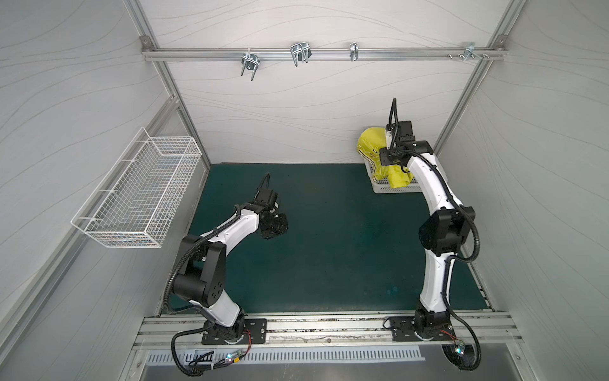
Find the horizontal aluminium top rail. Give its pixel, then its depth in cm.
(291, 54), 68.5 cm
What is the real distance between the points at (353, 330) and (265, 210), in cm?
49.8
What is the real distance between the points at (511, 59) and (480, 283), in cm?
81.3
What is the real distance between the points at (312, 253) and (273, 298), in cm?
22.0
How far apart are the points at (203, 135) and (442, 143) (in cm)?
116.3
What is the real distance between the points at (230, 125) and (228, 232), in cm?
69.3
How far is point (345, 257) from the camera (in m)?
0.929
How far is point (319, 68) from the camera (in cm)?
87.7
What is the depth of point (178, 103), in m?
0.949
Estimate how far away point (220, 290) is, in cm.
48.9
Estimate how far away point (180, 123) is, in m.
1.017
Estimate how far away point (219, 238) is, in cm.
50.4
